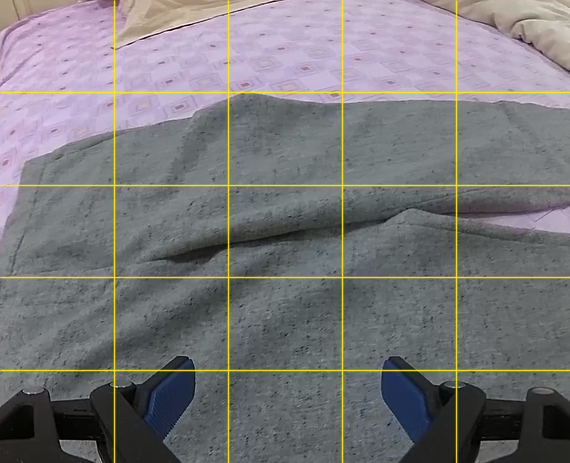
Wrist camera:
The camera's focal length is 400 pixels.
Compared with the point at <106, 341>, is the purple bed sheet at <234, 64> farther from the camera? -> yes
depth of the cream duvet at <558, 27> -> It's about 57.6 centimeters away.
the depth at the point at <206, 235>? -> Its depth is about 30.4 centimeters.
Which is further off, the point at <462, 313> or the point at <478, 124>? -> The point at <478, 124> is more distant.
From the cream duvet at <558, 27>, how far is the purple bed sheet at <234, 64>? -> Just about 62.1 centimeters.
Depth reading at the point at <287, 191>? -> 34.3 centimeters, roughly.
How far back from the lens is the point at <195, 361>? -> Roughly 25.3 centimeters.
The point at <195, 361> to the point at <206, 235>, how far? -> Best guess: 9.7 centimeters.
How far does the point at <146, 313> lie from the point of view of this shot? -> I'd estimate 27.6 centimeters.
